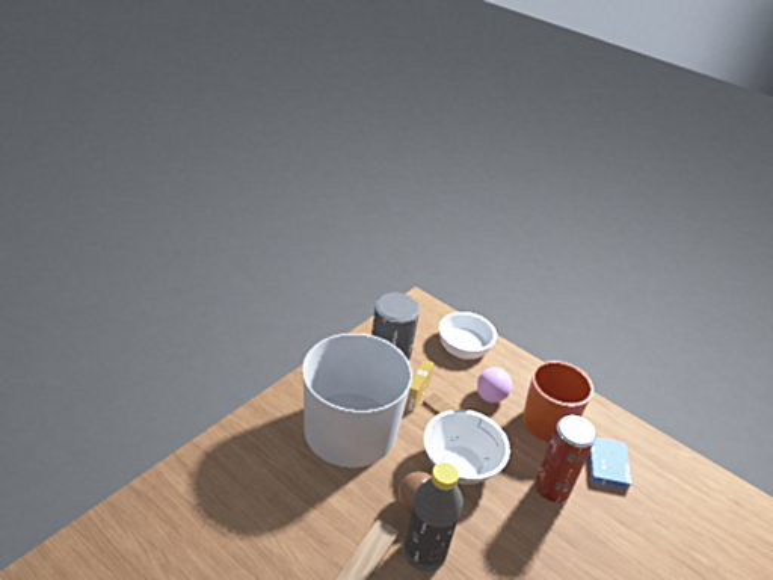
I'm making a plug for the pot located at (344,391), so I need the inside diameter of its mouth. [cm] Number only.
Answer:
15
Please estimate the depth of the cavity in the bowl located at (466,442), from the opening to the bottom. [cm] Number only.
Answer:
5
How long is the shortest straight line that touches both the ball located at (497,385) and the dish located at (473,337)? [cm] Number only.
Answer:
5
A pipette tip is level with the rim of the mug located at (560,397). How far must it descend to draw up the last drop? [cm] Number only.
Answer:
9
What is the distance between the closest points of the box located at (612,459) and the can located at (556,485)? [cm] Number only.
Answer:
4
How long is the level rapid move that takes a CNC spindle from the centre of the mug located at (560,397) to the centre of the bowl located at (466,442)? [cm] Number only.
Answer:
18
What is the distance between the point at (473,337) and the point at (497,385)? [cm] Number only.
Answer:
16
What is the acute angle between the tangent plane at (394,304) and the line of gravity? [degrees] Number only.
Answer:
90
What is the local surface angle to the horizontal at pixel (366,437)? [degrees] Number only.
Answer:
87
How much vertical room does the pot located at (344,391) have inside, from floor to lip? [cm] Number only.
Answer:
12
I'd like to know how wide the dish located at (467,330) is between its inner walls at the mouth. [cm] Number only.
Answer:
9
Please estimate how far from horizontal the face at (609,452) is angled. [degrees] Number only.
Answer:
0
